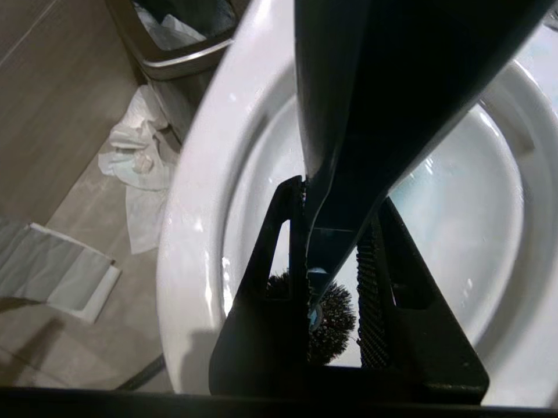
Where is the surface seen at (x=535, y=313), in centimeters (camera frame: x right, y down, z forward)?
(15.8, 6.5, 22.3)

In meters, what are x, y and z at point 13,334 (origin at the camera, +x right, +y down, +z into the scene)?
(-0.473, 0.224, 0.676)

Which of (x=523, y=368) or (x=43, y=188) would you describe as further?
(x=43, y=188)

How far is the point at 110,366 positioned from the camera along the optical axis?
62.2cm

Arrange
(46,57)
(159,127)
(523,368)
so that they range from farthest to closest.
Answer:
(159,127), (46,57), (523,368)

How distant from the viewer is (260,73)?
0.970 feet

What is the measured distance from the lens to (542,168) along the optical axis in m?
0.261

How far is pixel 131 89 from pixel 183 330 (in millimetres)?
573

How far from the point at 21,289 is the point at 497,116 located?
0.661 metres

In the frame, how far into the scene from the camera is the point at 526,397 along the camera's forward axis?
0.666 ft

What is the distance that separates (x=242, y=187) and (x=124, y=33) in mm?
350

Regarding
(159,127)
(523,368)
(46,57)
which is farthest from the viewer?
(159,127)

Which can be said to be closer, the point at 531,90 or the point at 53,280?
the point at 531,90

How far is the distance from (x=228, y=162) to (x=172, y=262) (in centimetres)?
8.1

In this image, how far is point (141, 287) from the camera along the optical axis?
65.3 cm

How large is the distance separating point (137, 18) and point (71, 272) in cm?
42.6

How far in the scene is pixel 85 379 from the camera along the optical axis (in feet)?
2.096

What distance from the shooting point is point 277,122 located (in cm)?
30.2

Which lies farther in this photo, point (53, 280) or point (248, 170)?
point (53, 280)

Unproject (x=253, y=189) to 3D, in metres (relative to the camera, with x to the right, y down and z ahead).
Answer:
(-0.019, -0.015, 0.279)

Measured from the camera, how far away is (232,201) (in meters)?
0.269

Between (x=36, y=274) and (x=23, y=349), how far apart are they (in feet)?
0.606

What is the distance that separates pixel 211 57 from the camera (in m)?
0.470
